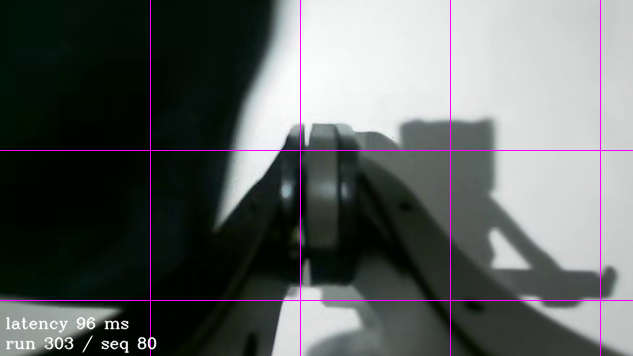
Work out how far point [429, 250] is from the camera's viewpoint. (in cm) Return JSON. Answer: {"estimate_cm": 7.0}
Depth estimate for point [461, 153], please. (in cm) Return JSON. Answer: {"estimate_cm": 16.1}
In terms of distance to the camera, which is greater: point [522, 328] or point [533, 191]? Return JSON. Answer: {"estimate": "point [533, 191]"}
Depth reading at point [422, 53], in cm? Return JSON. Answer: {"estimate_cm": 15.9}
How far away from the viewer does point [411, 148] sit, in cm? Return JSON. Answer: {"estimate_cm": 16.3}
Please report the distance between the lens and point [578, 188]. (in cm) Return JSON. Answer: {"estimate_cm": 15.7}
